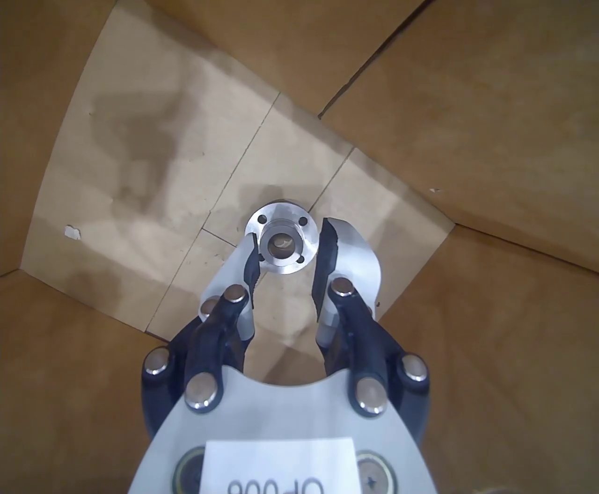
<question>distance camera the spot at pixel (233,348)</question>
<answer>77 millimeters.</answer>
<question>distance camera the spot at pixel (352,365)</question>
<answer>64 millimeters.</answer>
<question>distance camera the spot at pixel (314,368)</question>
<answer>219 millimeters.</answer>
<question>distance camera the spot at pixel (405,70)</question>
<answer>65 millimeters.</answer>
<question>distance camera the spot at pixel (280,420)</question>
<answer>53 millimeters.</answer>
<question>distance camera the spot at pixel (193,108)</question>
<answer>146 millimeters.</answer>
